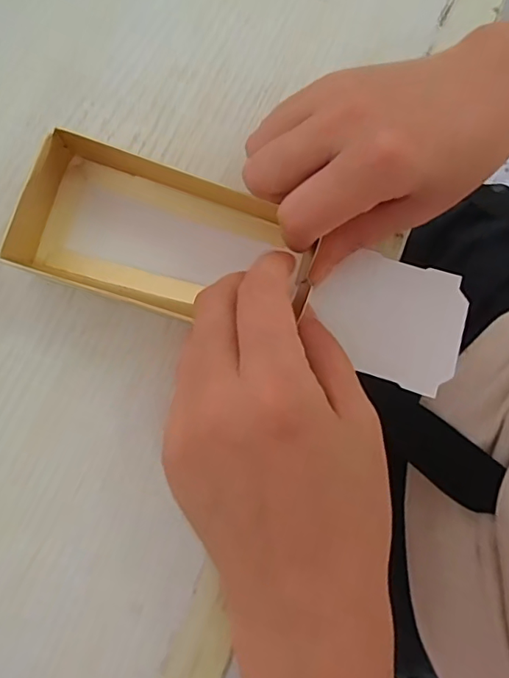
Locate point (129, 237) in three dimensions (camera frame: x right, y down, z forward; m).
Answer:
(-0.055, -0.046, 0.221)

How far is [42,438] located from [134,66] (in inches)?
6.83

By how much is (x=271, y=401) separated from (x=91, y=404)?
0.098 metres

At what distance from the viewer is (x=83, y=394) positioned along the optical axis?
222mm

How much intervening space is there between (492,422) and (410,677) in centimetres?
20.5

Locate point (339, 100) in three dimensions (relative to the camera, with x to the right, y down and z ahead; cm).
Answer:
(3.0, -8.5, 17.3)

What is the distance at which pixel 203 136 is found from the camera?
228 millimetres

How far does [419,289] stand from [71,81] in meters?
0.189

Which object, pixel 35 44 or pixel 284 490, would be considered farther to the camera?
pixel 35 44

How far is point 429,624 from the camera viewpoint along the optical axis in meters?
0.369

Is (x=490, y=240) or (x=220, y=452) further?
(x=490, y=240)

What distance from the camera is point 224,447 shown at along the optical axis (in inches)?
6.33

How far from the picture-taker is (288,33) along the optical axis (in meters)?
0.235

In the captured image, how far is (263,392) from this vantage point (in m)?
0.157

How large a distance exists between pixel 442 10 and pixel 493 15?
26 millimetres

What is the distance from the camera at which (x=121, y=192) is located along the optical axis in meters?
0.219

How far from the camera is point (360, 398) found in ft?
0.638

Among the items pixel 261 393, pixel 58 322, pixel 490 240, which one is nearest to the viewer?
pixel 261 393

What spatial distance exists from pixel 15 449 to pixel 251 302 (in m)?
0.123

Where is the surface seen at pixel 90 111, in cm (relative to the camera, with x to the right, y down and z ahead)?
(-7.9, -10.8, 22.7)

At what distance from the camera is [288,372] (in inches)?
6.34

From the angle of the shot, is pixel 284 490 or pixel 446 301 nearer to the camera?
pixel 284 490

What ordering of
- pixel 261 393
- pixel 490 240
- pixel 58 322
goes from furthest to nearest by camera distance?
1. pixel 490 240
2. pixel 58 322
3. pixel 261 393
